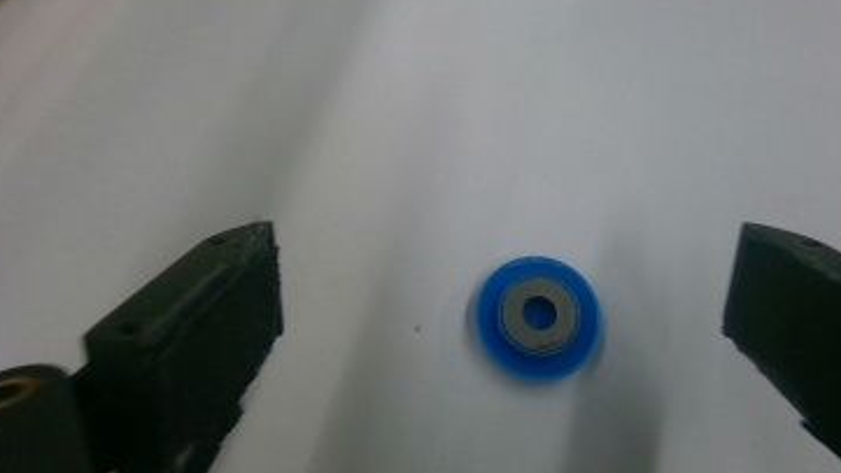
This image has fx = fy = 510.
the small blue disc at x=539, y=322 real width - 2.9 centimetres
